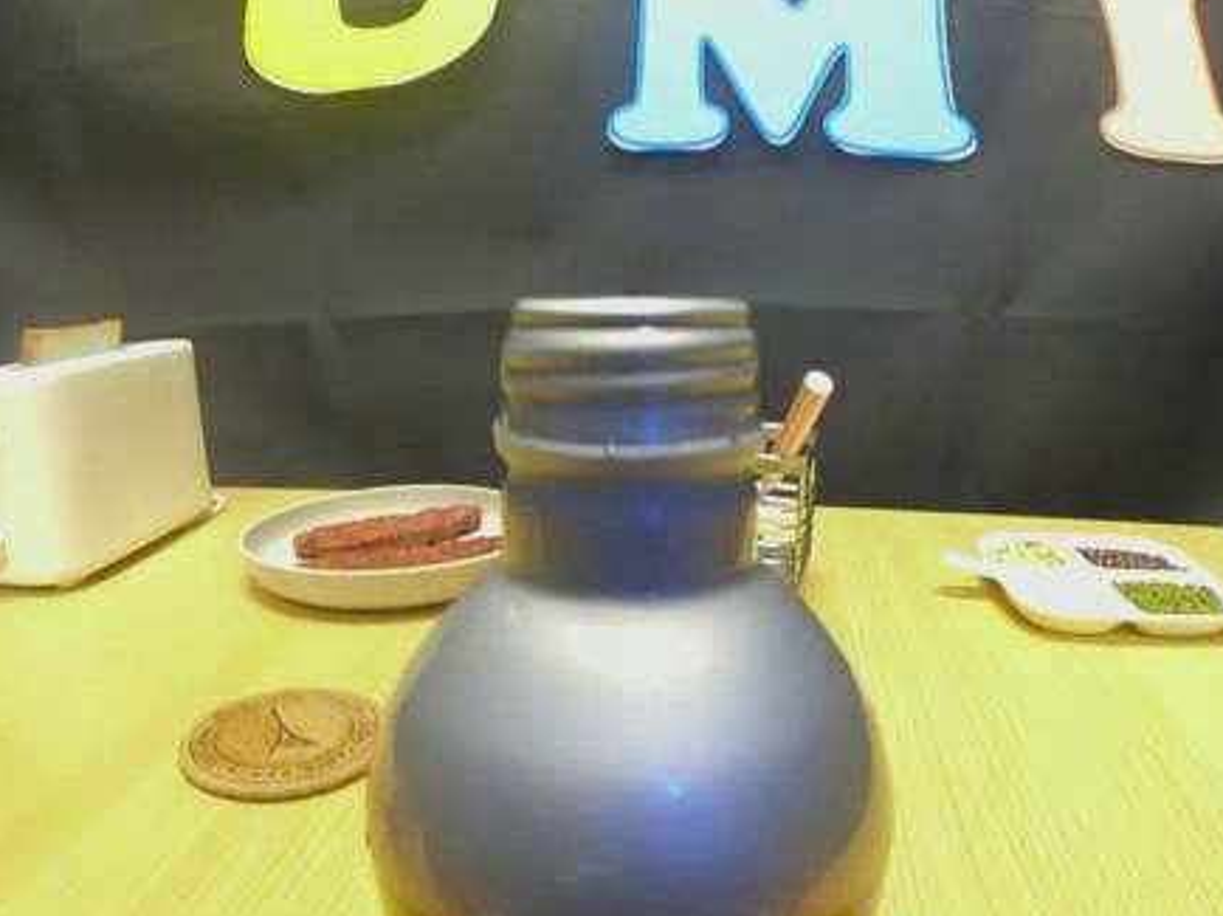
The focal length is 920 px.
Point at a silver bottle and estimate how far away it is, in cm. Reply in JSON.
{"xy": [626, 784], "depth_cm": 8.5}
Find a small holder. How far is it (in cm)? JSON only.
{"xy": [787, 491], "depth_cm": 48.5}
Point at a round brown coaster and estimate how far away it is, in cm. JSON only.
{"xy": [280, 742], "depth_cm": 33.8}
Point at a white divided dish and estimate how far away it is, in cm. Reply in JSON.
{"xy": [1097, 582], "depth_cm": 49.3}
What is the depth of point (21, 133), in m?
0.796
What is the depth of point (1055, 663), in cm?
41.8
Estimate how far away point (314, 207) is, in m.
0.784
